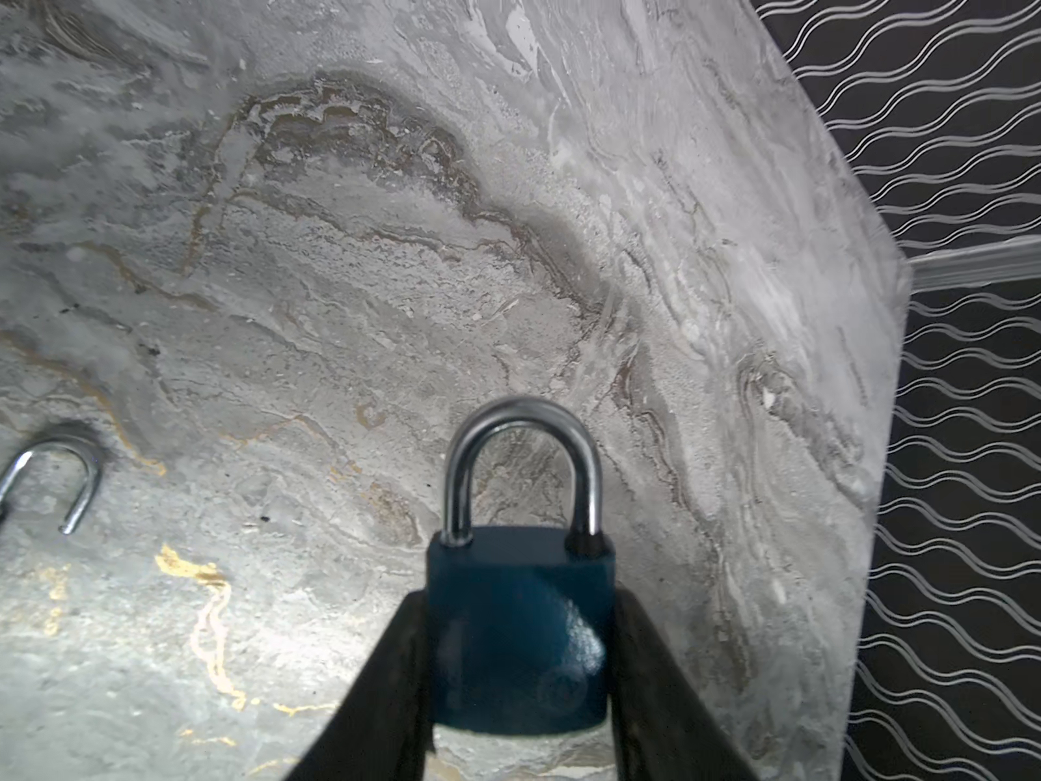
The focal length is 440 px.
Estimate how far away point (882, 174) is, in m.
0.559
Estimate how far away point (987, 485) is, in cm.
52.1
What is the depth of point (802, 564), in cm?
45.2
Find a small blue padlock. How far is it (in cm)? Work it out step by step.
Pixel: (522, 584)
Endpoints: (427, 565), (614, 565)
Size in the image = 614 - 427 = 187 px
Real size: about 3.6 cm
Distance from the camera = focal length * real size / size in the image = 440 * 3.6 / 187 = 8.5 cm
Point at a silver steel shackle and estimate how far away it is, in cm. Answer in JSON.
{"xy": [517, 411], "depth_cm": 8.5}
